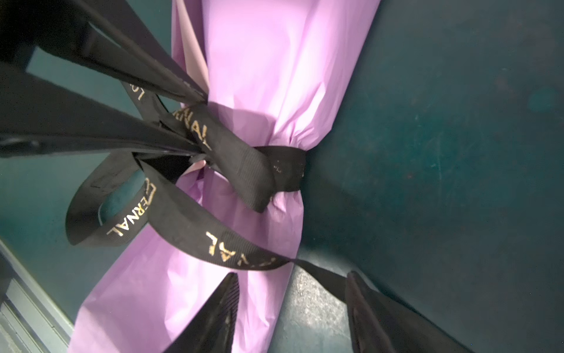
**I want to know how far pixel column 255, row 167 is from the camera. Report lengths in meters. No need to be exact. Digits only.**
0.11

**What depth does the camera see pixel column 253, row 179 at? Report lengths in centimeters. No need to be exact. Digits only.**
11

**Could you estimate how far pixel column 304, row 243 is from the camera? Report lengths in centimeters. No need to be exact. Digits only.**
15

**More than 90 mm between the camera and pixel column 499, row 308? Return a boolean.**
True

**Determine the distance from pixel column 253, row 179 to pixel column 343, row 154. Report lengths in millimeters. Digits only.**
71

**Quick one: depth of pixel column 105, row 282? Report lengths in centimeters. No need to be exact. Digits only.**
12

